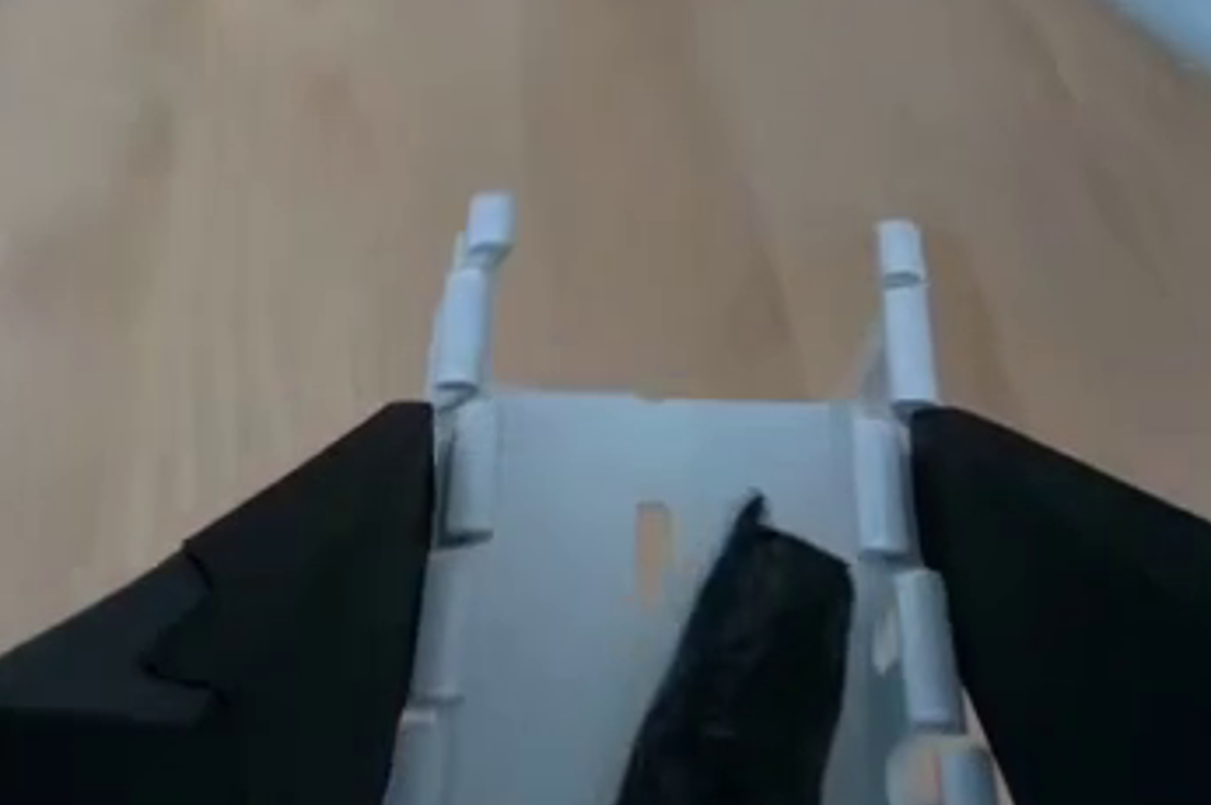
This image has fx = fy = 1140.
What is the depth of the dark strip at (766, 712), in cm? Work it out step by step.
Real size ≈ 1.5 cm
Edges: (665, 678), (835, 735)
Size in the image = √((835 − 665)² + (735 − 678)²) = 179 px
Distance from the camera = focal length × real size ÷ size in the image = 1140 × 1.5 ÷ 179 = 9.6 cm
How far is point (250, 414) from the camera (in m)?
0.21
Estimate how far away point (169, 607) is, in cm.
6.6
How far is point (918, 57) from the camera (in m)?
0.29
